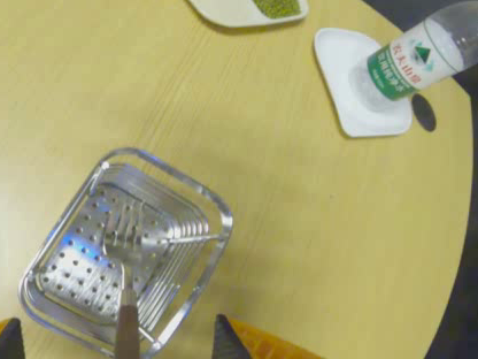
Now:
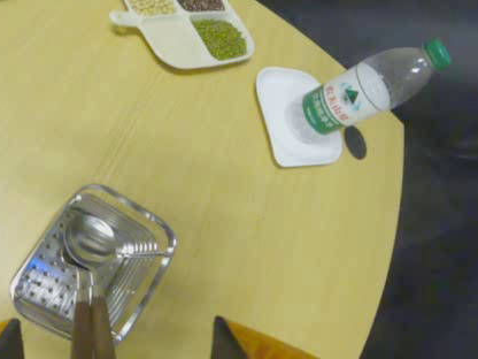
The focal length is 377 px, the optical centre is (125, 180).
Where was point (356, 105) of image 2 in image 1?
[429, 64]
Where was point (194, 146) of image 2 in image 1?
[249, 112]
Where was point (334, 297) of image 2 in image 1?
[405, 286]
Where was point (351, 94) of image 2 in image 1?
[422, 53]
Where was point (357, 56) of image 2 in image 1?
[417, 17]
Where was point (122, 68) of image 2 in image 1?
[161, 29]
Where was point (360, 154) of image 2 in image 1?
[429, 126]
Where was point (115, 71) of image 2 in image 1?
[154, 31]
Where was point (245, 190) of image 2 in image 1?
[309, 162]
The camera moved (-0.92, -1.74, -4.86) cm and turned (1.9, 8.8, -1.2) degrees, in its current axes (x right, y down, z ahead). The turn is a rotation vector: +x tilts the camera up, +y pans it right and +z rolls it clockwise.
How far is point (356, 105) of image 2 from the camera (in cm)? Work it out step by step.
In image 1: (429, 64)
Lens distortion: too large to triangulate
Depth ≈ 32.1 cm
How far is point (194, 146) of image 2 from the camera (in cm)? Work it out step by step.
In image 1: (249, 112)
Lens distortion: too large to triangulate
Depth ≈ 38.9 cm
